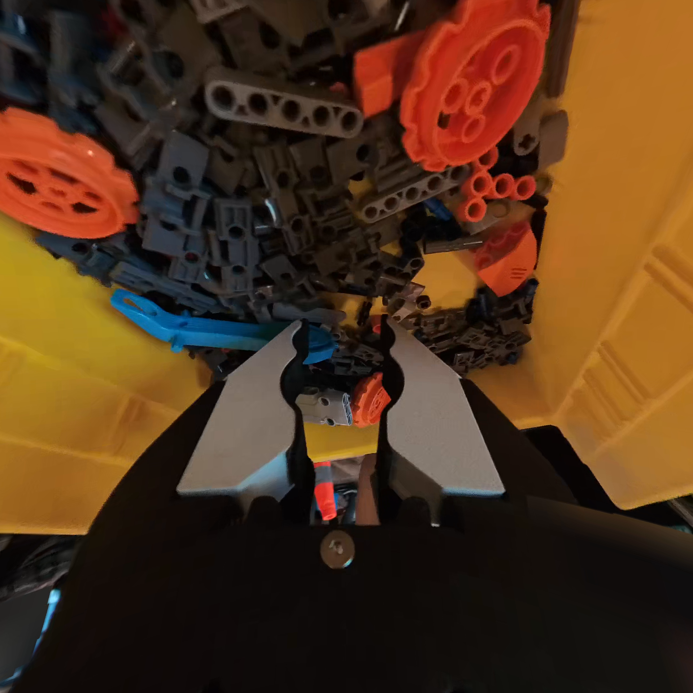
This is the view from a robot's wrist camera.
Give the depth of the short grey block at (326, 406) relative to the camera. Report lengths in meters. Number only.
0.171

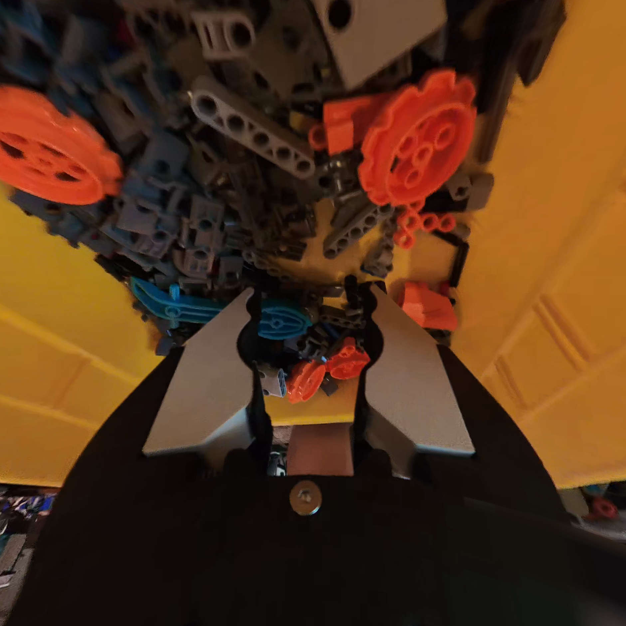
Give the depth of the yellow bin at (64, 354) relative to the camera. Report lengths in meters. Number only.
0.120

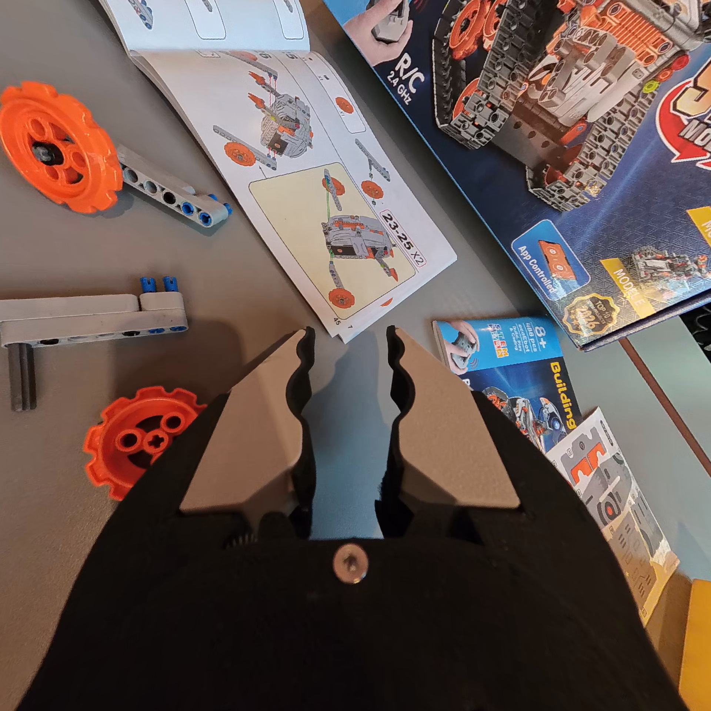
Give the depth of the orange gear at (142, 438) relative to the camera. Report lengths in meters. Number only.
0.105

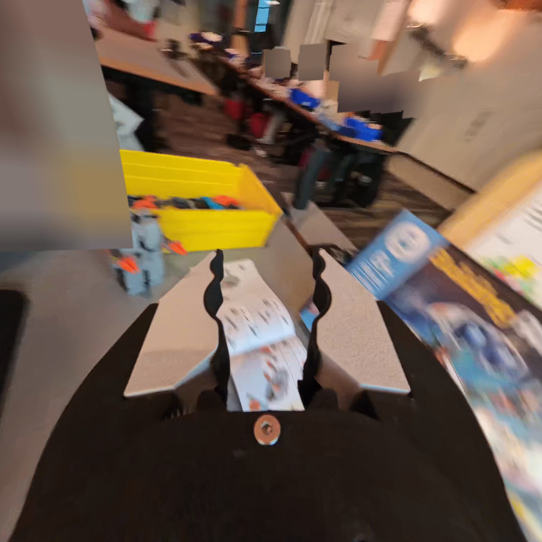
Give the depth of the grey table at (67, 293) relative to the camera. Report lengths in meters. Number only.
0.324

